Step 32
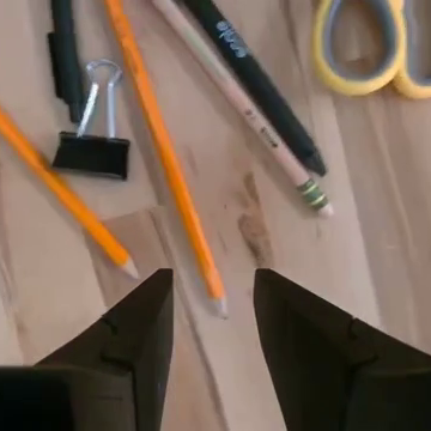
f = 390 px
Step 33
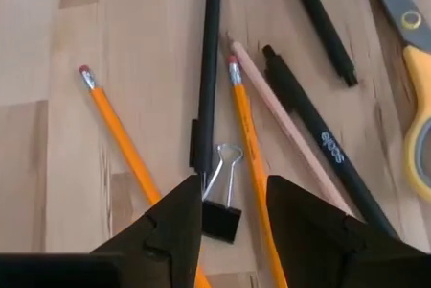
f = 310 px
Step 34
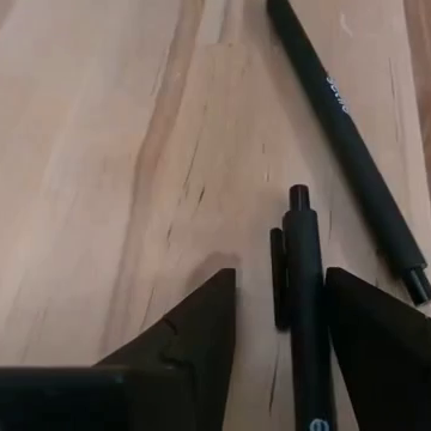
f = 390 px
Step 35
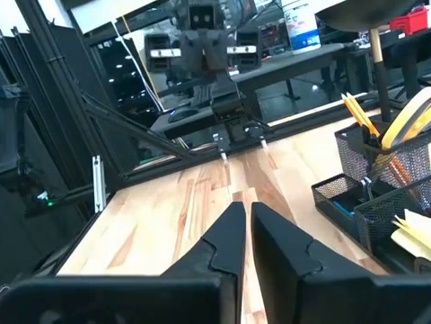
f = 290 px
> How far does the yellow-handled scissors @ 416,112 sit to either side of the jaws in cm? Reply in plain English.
Taken left-right from the claw, the yellow-handled scissors @ 416,112 are located 17.8 centimeters right.
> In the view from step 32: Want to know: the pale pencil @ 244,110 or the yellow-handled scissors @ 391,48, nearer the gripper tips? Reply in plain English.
Of the pale pencil @ 244,110 and the yellow-handled scissors @ 391,48, the one with less distance to the fingertips is the pale pencil.
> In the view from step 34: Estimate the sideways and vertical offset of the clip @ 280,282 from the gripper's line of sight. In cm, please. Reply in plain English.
The end effector points straight at the clip @ 280,282 after shifting 0.3 centimeters left and 0.6 centimeters up.
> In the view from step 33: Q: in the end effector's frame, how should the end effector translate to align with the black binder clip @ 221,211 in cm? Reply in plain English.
Aiming the tool tip at the black binder clip @ 221,211 without moving forward requires 0.4 centimeters left and 4.5 centimeters down.
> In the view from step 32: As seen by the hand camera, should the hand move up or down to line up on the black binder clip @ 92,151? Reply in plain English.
Judging by the wrist camera, the tool tip reaches alignment with the black binder clip @ 92,151 by moving up.
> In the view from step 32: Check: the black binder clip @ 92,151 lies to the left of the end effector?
Yes.
